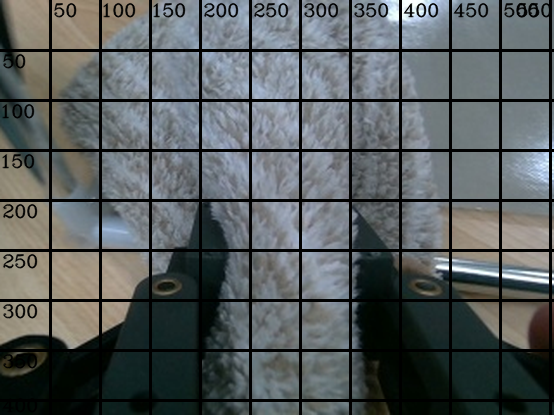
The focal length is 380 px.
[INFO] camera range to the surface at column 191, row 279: 7.3 cm.
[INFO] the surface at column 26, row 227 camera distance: 13.3 cm.
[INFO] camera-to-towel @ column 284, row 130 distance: 9.0 cm.
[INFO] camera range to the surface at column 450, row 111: 17.3 cm.
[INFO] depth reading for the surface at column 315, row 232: 8.1 cm.
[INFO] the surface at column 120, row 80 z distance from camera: 10.9 cm.
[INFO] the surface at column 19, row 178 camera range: 14.6 cm.
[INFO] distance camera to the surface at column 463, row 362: 5.5 cm.
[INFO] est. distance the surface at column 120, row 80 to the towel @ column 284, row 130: 5.6 cm.
